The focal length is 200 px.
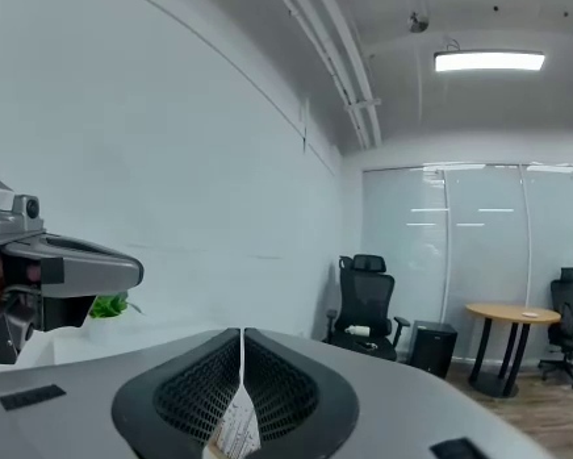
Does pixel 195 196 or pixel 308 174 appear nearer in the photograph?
pixel 195 196

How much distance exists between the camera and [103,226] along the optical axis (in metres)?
0.454

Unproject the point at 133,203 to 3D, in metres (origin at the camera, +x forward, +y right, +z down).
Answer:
(0.540, -0.506, -0.092)

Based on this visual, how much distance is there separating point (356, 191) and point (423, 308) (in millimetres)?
1610

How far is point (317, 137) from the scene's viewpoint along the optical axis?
1.906m

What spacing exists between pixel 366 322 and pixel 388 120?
2524 mm

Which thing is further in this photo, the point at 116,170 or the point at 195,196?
the point at 195,196

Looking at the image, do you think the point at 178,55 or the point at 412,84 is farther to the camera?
the point at 412,84

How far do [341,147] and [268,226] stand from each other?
2.019 metres

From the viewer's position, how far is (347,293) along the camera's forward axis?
1851 millimetres

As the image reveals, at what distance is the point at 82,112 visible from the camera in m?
0.362

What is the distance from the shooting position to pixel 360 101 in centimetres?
177.2

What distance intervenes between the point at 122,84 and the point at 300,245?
1459 millimetres

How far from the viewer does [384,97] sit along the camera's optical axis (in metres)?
2.471

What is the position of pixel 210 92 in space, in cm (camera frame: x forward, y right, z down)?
(80.8, -34.2, -67.1)

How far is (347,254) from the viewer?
2.507 metres

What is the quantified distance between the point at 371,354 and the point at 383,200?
1.800 m

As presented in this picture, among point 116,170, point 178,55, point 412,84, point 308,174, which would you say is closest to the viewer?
point 116,170

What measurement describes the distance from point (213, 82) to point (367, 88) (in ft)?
4.853

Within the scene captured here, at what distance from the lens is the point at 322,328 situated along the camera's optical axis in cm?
217.1

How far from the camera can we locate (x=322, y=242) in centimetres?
200.5

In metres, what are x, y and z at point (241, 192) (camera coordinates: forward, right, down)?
(1.003, -0.232, -0.193)

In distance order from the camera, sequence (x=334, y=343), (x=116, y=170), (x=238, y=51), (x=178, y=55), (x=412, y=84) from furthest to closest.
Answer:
(x=412, y=84), (x=334, y=343), (x=238, y=51), (x=178, y=55), (x=116, y=170)
